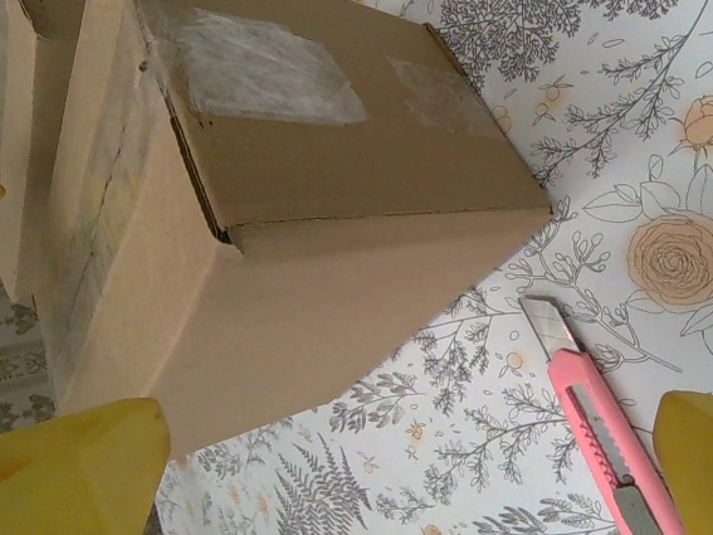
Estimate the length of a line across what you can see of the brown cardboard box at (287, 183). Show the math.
Physical size ≈ 24.5 cm
Endpoints: (199, 448), (348, 1)
Apparent size = √((348 − 199)² + (448 − 1)²) = 471 px
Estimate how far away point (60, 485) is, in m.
0.066
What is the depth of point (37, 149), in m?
0.281
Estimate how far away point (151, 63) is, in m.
0.137
